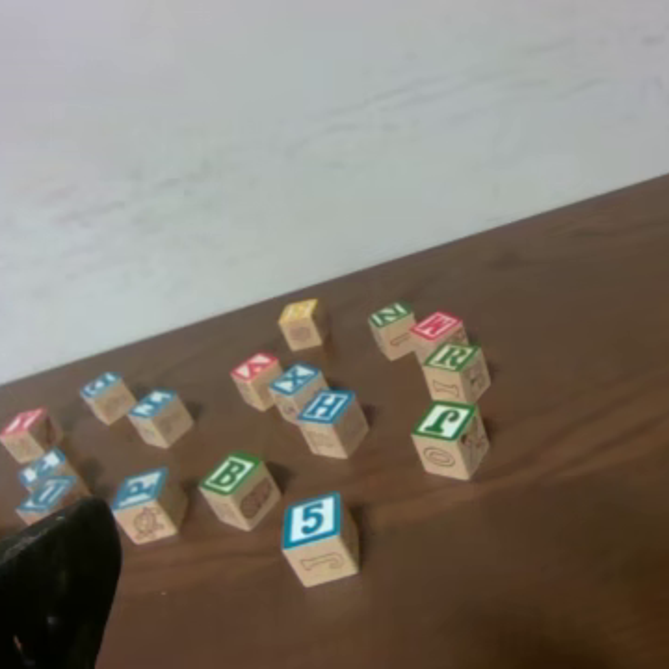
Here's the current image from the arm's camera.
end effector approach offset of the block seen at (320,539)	0.15 metres.
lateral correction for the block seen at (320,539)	Left.
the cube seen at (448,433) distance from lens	0.32 metres.
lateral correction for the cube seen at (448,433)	Right.
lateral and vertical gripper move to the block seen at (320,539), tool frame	0.05 metres left; 0.14 metres down.
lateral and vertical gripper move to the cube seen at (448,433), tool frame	0.02 metres right; 0.11 metres down.
